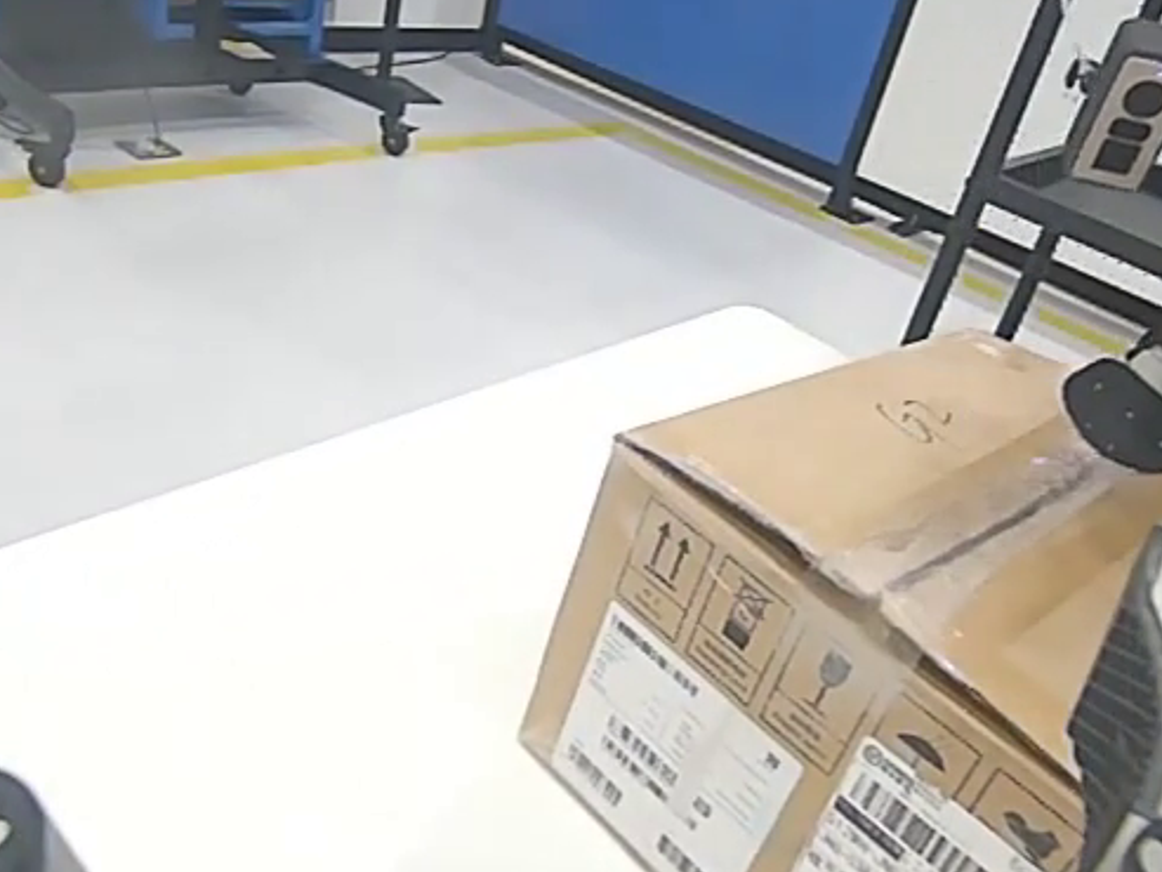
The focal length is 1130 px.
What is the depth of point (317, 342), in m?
2.093
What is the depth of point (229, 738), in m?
0.469
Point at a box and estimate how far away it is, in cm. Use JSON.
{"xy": [856, 583], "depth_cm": 37.5}
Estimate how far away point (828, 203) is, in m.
3.520
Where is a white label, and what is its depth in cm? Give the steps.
Location: (656, 748)
Endpoints: (578, 686), (760, 847)
Span in the image = sqrt((760 - 578)^2 + (847 - 686)^2) = 243 px
Real span ≈ 9.8 cm
Depth = focal length * real span / span in the image = 1130 * 9.8 / 243 = 45.6 cm
